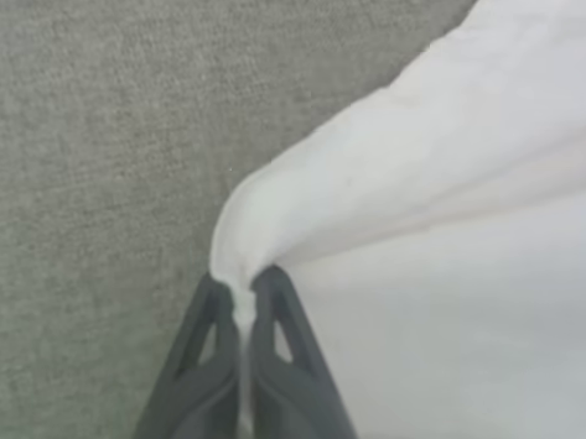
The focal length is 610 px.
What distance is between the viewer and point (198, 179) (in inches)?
5.18

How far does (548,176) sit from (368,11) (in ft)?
0.193

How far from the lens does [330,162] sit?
13.0 cm

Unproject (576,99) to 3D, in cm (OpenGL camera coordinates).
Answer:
(6.8, 2.9, -15.0)

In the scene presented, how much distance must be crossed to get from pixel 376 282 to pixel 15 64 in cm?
9.2

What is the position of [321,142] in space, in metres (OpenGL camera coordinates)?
(0.006, 0.017, -0.135)

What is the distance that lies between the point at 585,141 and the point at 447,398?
72 mm

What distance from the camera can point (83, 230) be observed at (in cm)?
12.4

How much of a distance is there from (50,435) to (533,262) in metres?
0.102

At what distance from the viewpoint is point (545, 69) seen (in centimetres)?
15.2

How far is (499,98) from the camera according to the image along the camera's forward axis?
14.7cm

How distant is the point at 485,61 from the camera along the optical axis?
15.2 centimetres

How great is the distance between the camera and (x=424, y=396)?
129mm

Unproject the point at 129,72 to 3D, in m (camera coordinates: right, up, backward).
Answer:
(-0.037, 0.033, -0.136)

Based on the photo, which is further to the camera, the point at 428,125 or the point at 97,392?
the point at 428,125

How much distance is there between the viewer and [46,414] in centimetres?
11.4

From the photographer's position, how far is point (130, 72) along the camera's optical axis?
13.6cm

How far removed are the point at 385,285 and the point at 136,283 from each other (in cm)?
5.1

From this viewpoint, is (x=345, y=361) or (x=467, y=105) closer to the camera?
(x=345, y=361)

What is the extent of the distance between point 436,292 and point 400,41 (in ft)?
0.210
